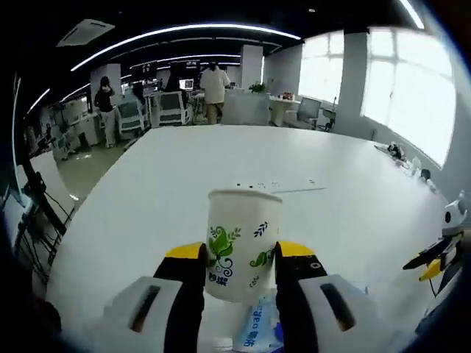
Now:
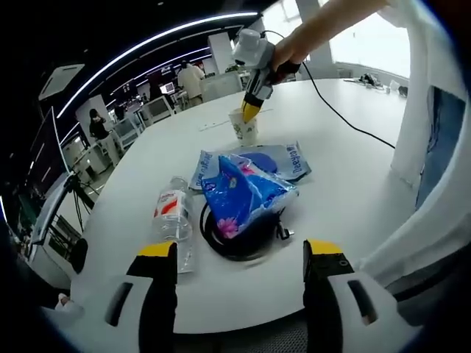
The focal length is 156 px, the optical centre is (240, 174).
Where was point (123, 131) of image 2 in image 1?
[127, 113]
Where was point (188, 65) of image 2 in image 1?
[216, 68]
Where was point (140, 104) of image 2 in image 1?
[153, 89]
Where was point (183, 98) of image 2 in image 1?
[198, 99]
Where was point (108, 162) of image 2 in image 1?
[102, 138]
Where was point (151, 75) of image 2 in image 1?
[175, 64]
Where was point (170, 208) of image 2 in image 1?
out of view
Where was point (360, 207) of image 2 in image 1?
out of view
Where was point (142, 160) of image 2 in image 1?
[133, 205]
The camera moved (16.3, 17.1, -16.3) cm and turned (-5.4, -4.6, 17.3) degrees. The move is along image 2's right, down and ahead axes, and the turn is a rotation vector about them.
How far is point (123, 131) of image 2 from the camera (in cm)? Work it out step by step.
Same point in image 1: (127, 113)
Lens distortion: too large to triangulate
Depth by eye ~ 217.1 cm
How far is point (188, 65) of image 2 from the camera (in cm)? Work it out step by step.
Same point in image 1: (216, 68)
Lens distortion: too large to triangulate
Depth by eye ~ 216.1 cm
